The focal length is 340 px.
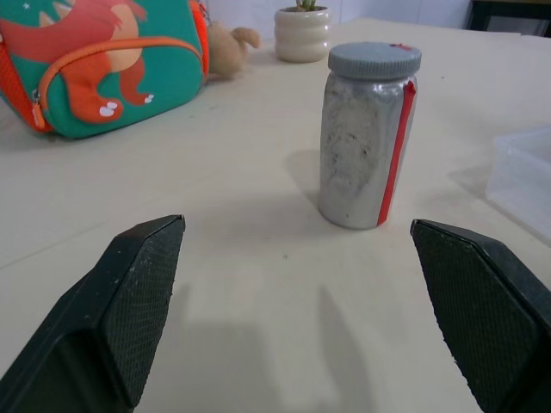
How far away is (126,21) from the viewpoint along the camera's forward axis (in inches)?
14.26

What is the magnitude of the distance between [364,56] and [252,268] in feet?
0.432

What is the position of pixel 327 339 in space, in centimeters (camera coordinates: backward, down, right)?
(-16.4, 6.4, 2.6)

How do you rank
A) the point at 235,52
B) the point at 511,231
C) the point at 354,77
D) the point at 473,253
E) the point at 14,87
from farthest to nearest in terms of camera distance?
the point at 235,52 → the point at 14,87 → the point at 511,231 → the point at 354,77 → the point at 473,253

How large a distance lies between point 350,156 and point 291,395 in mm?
127

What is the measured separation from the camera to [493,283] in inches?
2.64

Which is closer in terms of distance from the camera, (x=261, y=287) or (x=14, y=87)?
(x=261, y=287)

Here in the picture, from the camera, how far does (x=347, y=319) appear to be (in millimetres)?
173

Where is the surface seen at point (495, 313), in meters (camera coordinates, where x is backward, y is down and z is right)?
(-0.066, 0.021, 0.044)

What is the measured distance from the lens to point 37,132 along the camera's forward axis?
15.39 inches

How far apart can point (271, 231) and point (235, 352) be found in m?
0.090

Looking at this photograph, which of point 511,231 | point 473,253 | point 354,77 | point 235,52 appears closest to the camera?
point 473,253

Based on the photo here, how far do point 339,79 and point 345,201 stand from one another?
0.076 m

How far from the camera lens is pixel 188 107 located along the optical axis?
430 millimetres

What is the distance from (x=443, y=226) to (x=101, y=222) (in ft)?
0.769

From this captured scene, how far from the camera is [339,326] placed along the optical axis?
6.69 inches

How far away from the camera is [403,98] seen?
6.81 inches

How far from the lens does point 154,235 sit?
0.081m

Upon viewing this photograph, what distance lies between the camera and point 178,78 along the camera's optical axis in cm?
41.0

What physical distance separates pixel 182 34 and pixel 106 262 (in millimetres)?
411

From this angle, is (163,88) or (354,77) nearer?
(354,77)

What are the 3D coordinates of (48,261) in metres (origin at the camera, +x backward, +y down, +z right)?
(-0.218, 0.036, -0.147)

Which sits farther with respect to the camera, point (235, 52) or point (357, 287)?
point (235, 52)
